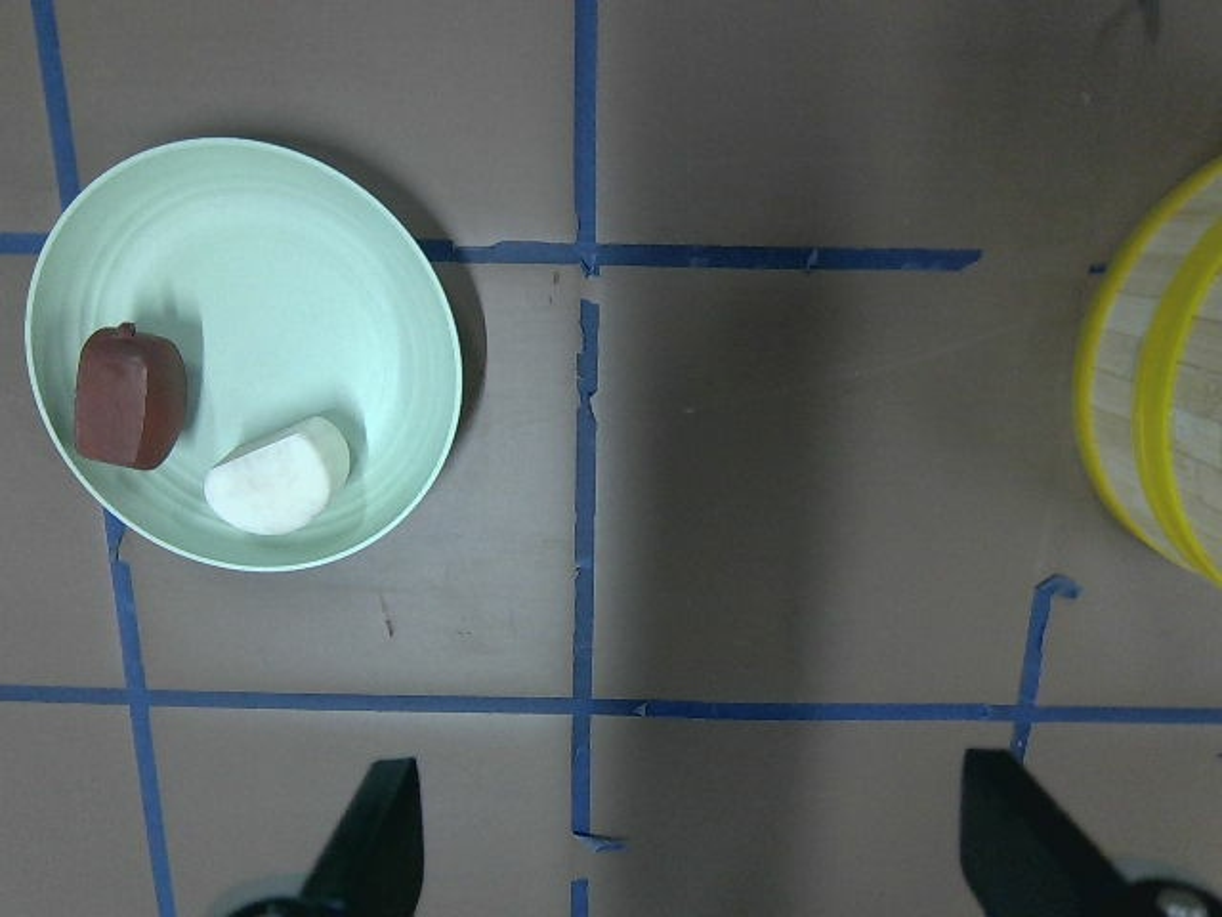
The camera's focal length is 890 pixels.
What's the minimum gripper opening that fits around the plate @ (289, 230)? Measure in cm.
About 19.7 cm.

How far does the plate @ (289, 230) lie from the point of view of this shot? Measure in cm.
Roughly 40.8 cm from the viewpoint.

